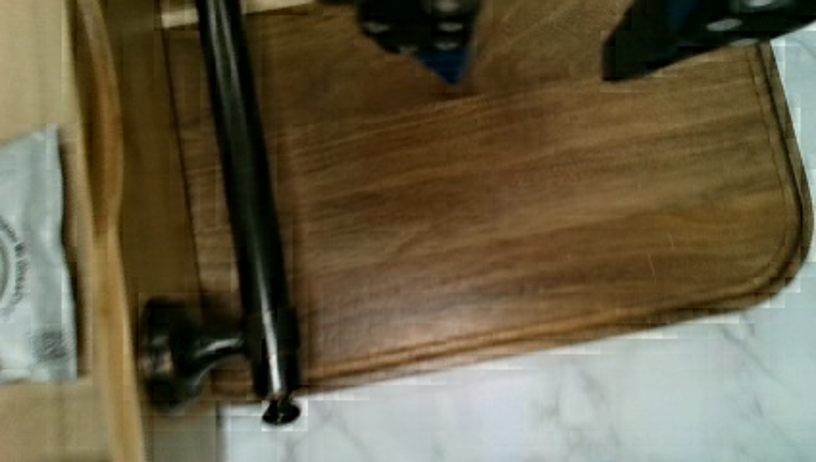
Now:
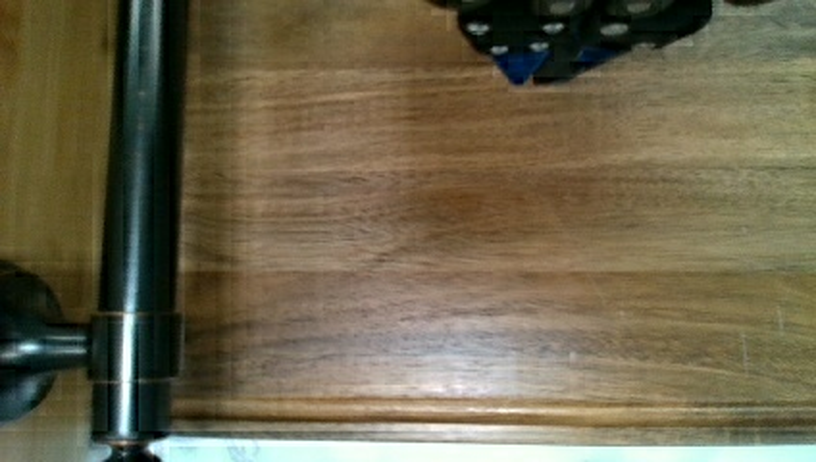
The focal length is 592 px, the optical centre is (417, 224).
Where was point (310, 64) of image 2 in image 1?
[322, 118]
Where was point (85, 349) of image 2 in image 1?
[242, 342]
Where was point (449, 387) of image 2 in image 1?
[463, 328]
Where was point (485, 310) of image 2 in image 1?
[479, 272]
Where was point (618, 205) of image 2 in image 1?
[555, 183]
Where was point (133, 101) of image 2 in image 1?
[236, 176]
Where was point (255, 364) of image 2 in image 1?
[326, 339]
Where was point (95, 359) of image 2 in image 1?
[250, 346]
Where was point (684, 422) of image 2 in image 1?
[620, 319]
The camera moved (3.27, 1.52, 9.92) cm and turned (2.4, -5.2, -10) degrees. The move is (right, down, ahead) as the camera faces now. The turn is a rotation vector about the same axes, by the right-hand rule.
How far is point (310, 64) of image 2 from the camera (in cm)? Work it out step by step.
In image 1: (322, 118)
Lens distortion: small
With the camera's turn undone = (322, 118) rotated by (-2.4, 5.2, 10) degrees = (394, 134)
Disparity in x = 394 − 310 = 84 px
Pixels from centre = 394 − 417 = -23 px
Depth = (focal length × move right − pixels from centre × move ahead) / disparity = (592 × 3.27 − (-23) × 9.92) / 84 = (1935.84 − (-228.16)) / 84 = 2164 / 84 = 25.8 cm
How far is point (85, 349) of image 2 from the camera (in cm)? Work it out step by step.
In image 1: (242, 342)
Lens distortion: small
With the camera's turn undone = (242, 342) rotated by (-2.4, 5.2, 10) degrees = (278, 338)
Disparity in x = 278 − 85 = 193 px
Pixels from centre = 278 − 417 = -139 px
Depth = (focal length × move right − pixels from centre × move ahead) / disparity = (592 × 3.27 − (-139) × 9.92) / 193 = (1935.84 − (-1378.88)) / 193 = 3314.72 / 193 = 17.2 cm
